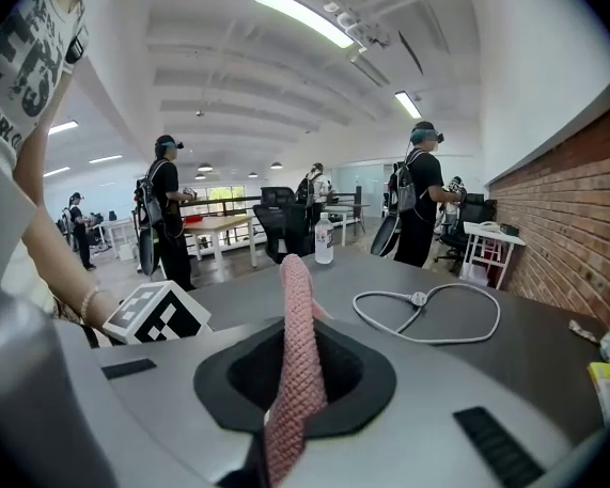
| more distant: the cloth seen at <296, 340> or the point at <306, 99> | the point at <306, 99> |
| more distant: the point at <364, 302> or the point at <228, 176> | the point at <228, 176> |
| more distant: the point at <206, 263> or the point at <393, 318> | the point at <206, 263> |
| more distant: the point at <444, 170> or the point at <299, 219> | the point at <444, 170> |
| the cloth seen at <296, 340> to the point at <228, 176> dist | 6.26 m |
